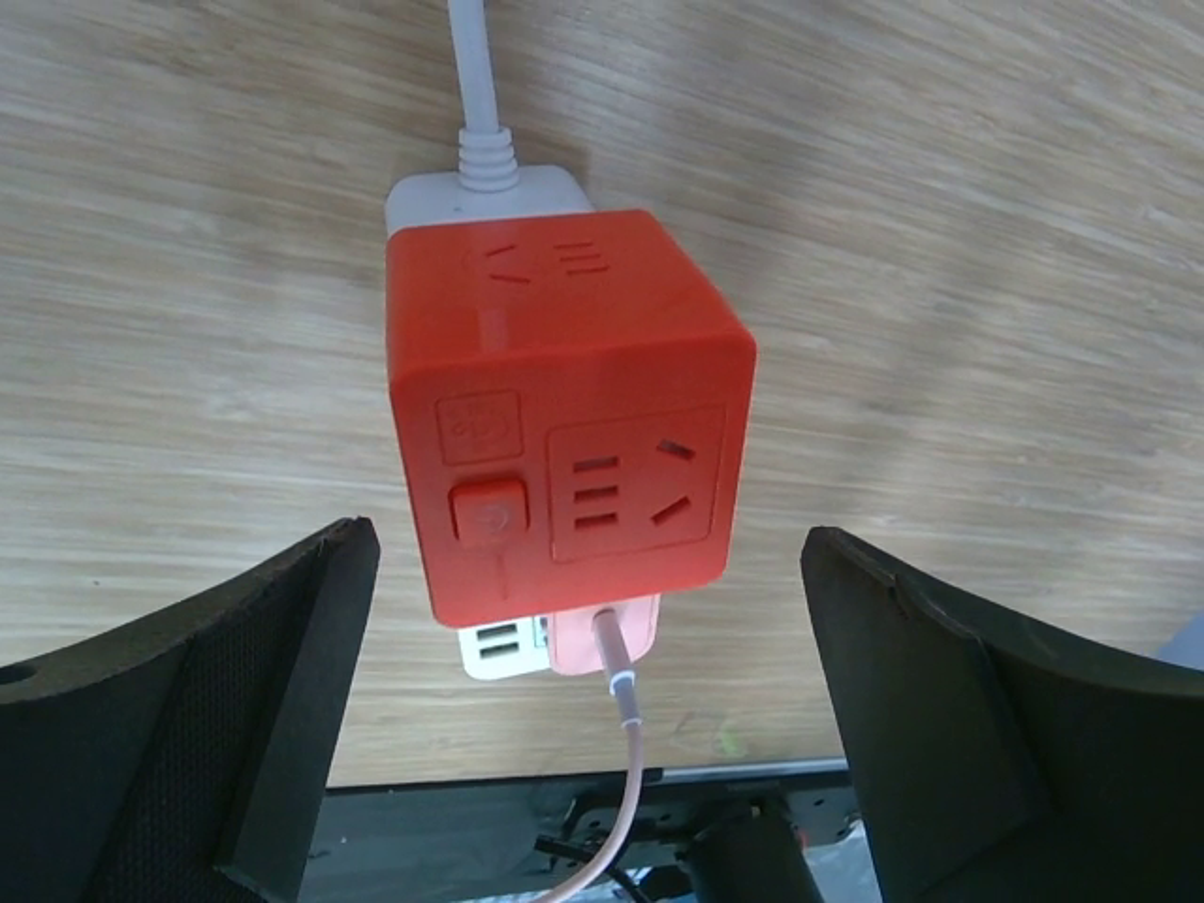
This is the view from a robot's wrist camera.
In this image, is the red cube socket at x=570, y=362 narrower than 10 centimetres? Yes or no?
Yes

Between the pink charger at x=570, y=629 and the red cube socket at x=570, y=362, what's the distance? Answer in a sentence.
Going straight from the pink charger at x=570, y=629 to the red cube socket at x=570, y=362 covers 8.1 centimetres.

